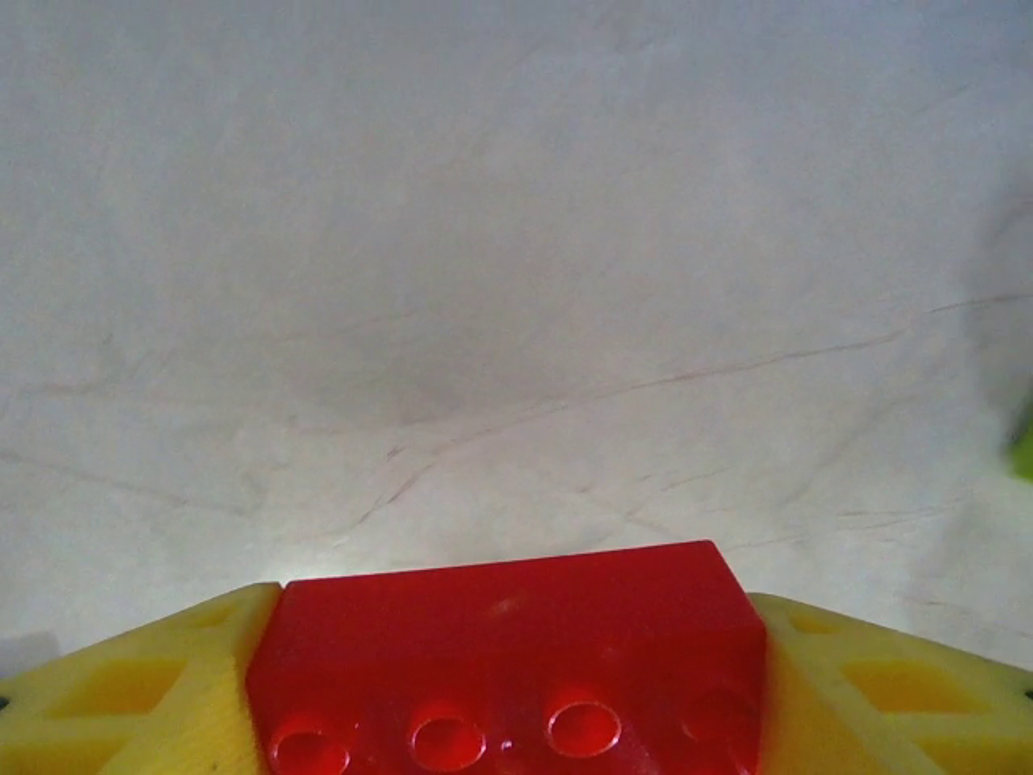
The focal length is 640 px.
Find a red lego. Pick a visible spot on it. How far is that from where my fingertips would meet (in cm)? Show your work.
Where the fingertips would meet: pixel (512, 629), depth ≈ 9.3 cm
Red lego: pixel (607, 662), depth ≈ 7.4 cm
Forward = object depth − fingertip depth = 7.4 − 9.3 = -1.9 cm
Right of the fingertips ≈ 1.1 cm
Down from the fingertips ≈ -0.3 cm
Total distance = √(forward² + right² + down²) = √((-1.9)² + 1.1² + (-0.3)²) = 2.2 cm
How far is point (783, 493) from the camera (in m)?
0.174
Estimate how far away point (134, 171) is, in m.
0.134
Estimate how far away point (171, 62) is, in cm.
13.2
